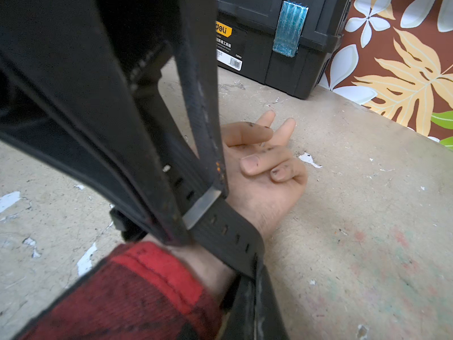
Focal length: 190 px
**How far apart sideways are the gripper tips and the buckle seen at 200,206, and in what direction? Measure in centimeters.**
2.2 cm left

**in gripper-cam coordinates, is the buckle seen at 200,206 an up move or a down move?**
Up

